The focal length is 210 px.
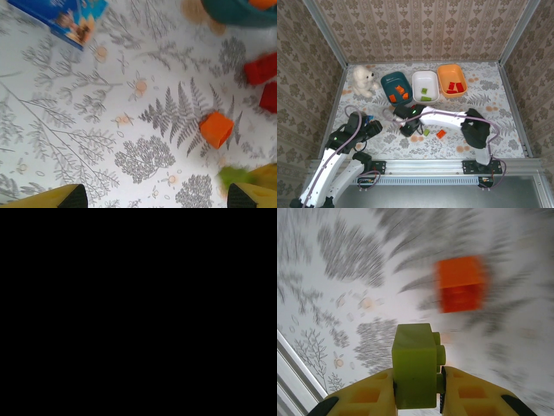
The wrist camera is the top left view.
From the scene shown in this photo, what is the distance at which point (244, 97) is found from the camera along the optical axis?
1.002 feet

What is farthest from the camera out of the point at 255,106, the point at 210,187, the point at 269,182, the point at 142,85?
the point at 255,106

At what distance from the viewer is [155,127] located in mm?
258

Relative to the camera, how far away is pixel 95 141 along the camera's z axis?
23.5cm

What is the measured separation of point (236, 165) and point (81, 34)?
10.37 inches

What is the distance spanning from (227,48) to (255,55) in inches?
2.14

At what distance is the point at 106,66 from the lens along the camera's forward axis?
0.243m

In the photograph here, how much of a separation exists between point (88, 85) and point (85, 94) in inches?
0.41

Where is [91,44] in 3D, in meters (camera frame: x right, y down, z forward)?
(-0.050, -0.064, 0.239)

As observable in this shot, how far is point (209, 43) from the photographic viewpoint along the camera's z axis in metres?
0.289

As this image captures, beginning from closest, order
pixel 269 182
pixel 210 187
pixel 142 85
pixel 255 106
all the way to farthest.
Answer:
pixel 269 182
pixel 142 85
pixel 210 187
pixel 255 106

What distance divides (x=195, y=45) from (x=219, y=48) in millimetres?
38

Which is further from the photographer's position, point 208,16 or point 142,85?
point 208,16

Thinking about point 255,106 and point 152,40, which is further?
point 255,106

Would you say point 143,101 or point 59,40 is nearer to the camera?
point 59,40

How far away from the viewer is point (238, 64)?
30.4 centimetres

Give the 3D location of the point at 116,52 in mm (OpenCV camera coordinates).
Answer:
(-25, -57, 247)

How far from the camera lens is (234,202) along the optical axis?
0.082 metres

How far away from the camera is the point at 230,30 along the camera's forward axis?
0.302 metres

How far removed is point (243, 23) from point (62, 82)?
235mm

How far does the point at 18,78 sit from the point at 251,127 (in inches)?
12.02

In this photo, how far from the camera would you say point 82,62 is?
9.25 inches

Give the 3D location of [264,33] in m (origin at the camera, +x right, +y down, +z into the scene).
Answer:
(0.197, -0.110, 0.324)
